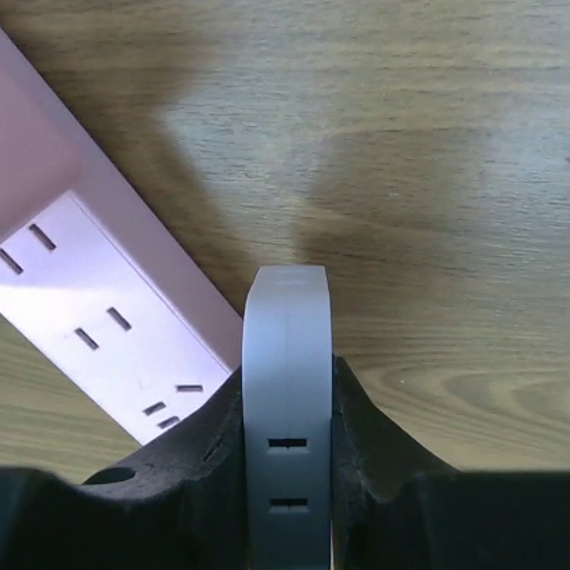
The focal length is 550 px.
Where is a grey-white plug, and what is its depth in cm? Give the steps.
Position in the image: (287, 329)
Edge pixels: (244, 424), (331, 424)
Apparent size = 331 − 244 = 87 px
True size ≈ 1.6 cm
Depth = focal length × true size ÷ apparent size = 550 × 1.6 ÷ 87 = 10.1 cm
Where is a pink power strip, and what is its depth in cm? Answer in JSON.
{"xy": [97, 324], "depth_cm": 14.6}
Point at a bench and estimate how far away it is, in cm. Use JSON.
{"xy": [533, 172], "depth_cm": 12.9}
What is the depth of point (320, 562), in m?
0.108
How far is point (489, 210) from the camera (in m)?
0.137
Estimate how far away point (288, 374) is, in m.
0.102
